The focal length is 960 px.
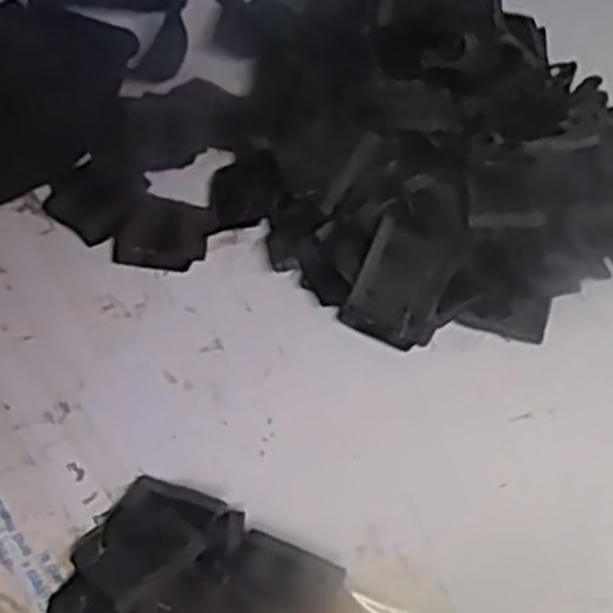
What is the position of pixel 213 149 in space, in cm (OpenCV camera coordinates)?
(-5.9, -10.1, 62.8)

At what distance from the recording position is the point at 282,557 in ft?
1.562

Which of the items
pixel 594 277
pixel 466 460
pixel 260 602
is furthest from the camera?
pixel 594 277

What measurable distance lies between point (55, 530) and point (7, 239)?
0.635 feet

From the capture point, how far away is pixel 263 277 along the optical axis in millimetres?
585

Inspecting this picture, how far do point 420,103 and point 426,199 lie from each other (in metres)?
0.060

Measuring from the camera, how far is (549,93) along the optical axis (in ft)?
1.882

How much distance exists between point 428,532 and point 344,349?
0.120 meters

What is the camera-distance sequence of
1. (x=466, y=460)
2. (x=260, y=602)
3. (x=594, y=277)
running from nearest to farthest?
(x=260, y=602), (x=466, y=460), (x=594, y=277)

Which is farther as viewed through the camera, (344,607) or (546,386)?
(546,386)

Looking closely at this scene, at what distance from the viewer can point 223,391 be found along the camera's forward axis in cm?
54.6

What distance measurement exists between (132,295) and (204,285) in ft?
0.140

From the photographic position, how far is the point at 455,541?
1.646ft

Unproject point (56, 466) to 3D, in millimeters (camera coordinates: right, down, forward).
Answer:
(-134, 86, 516)

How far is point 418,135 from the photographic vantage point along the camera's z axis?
566 millimetres

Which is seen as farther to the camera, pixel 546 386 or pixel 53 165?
pixel 53 165

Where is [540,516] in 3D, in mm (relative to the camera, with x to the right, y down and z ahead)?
(128, 114, 511)

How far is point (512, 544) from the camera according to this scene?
1.648ft

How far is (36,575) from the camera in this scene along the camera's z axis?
48.3cm

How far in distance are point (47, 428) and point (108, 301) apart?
0.086 m

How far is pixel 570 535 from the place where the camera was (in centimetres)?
50.6

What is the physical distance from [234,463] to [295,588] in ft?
0.269
